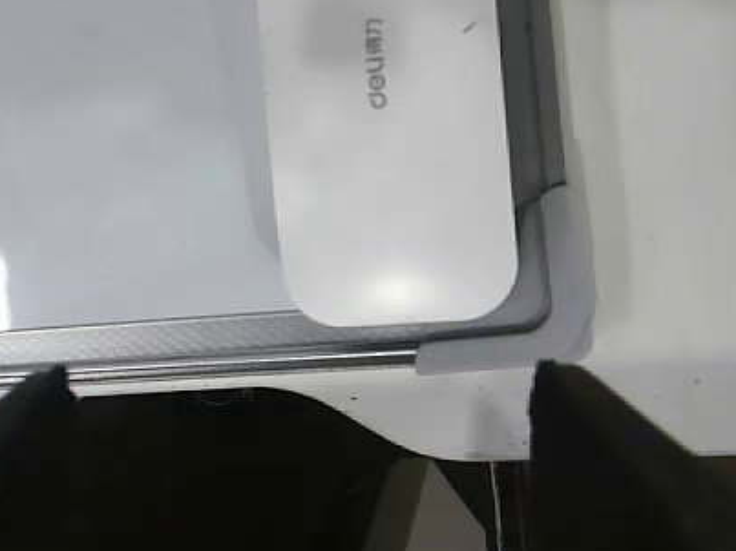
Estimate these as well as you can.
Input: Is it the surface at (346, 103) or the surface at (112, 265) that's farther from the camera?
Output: The surface at (112, 265).
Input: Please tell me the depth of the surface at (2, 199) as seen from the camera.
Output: 28.0 centimeters.
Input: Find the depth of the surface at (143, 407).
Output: 28.8 centimeters.
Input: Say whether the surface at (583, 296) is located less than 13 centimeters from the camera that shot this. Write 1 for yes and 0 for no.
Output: 0
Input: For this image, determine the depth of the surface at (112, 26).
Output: 27.2 centimeters.
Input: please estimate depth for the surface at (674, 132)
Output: 25.5 centimeters.
